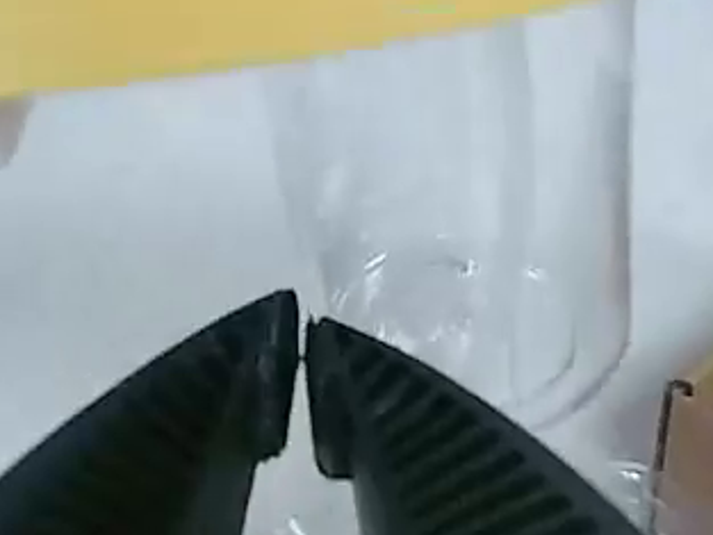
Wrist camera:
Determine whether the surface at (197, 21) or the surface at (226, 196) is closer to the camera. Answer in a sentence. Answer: The surface at (197, 21) is closer to the camera.
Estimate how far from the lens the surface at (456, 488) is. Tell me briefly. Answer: Estimated at 10.2cm.
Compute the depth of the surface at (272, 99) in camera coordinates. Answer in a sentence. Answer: I'd say 43.3cm.
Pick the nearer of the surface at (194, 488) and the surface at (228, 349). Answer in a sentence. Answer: The surface at (194, 488) is closer to the camera.
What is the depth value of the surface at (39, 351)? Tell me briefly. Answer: Estimated at 32.3cm.
